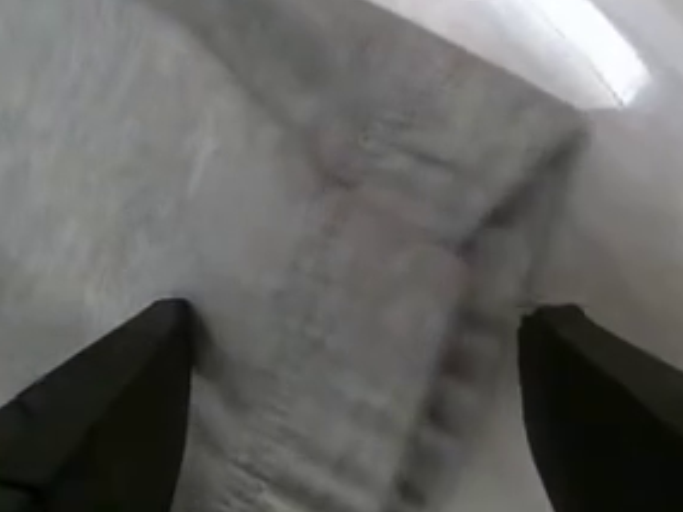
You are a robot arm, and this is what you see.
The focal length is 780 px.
Could you estimate how far point (575, 412) is from the camera?
A) 15.0 centimetres
B) 9.1 centimetres
C) 41.3 centimetres
D) 24.9 centimetres
B)
Could you estimate how far point (78, 280) is from the camera?
A) 11.5 centimetres
B) 22.3 centimetres
A)
Could you estimate how far point (626, 6) is from the camera?
A) 13.7 centimetres
B) 9.3 centimetres
B)
Could you estimate how far point (556, 486) is from the camera?
A) 5.0 centimetres
B) 9.7 centimetres
B)
Could you estimate how far point (494, 49) is from the camera?
A) 9.7 centimetres
B) 1.2 centimetres
C) 2.5 centimetres
D) 4.9 centimetres
A)
